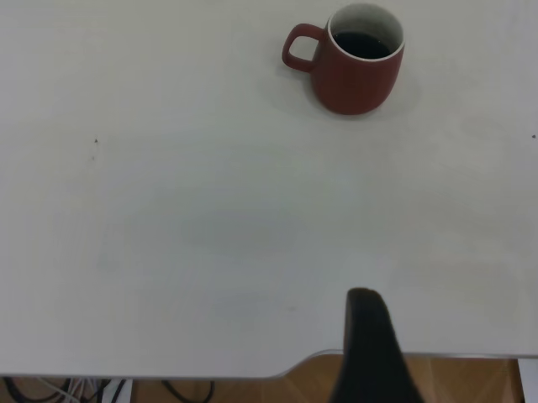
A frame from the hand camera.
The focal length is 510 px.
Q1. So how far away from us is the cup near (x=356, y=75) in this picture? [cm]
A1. Estimated at 52.1 cm.

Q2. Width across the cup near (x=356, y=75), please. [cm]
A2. roughly 11.3 cm

